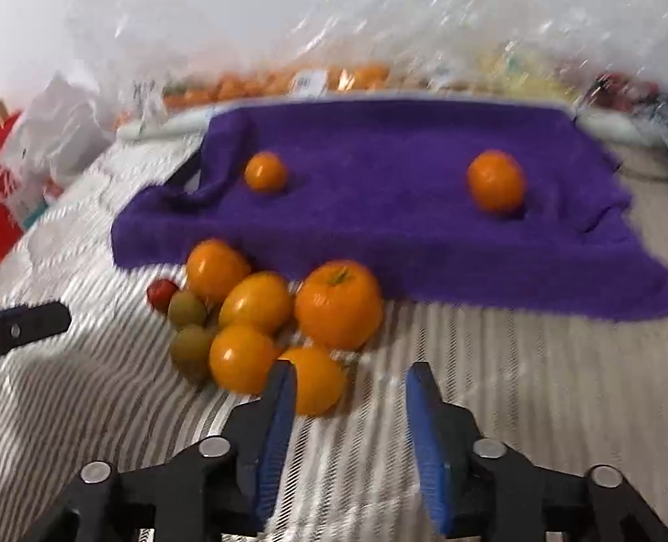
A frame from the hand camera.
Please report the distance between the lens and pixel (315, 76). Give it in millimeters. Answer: Approximately 439 millimeters.
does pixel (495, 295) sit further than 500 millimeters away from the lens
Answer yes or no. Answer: No.
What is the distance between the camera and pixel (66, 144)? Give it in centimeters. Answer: Approximately 52.8 centimeters.
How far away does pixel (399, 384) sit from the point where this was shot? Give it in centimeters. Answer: Approximately 18.4 centimeters.
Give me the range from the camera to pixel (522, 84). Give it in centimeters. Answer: Approximately 33.5 centimeters.
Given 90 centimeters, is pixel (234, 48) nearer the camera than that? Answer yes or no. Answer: Yes.
